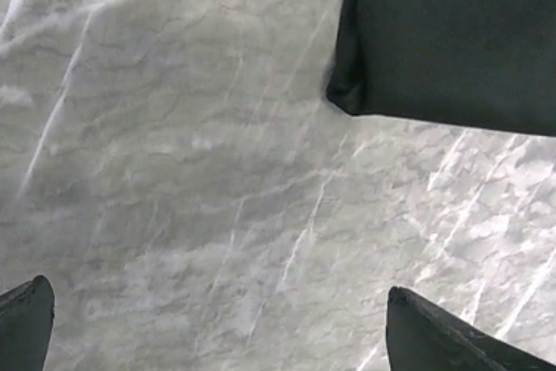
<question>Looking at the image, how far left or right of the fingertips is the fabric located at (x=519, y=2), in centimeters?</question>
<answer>right by 11.4</answer>
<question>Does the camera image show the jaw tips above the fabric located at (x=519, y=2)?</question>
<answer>no</answer>
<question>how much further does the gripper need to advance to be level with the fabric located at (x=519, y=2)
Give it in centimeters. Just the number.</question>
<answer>13.3</answer>
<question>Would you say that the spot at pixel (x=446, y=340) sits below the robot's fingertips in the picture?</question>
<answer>yes</answer>
